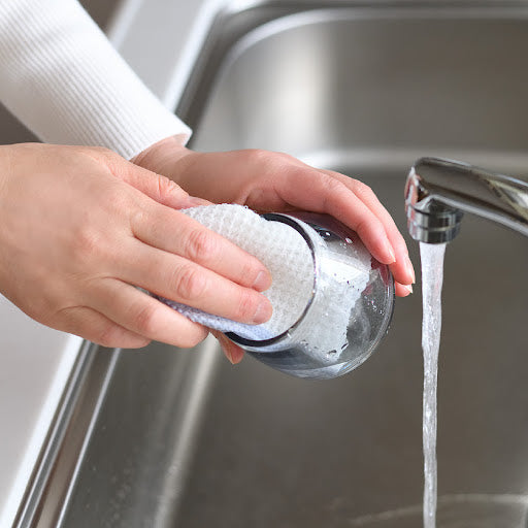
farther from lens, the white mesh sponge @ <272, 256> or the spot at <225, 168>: The spot at <225, 168>
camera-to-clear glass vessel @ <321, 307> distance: 58 centimetres
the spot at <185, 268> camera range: 56 centimetres
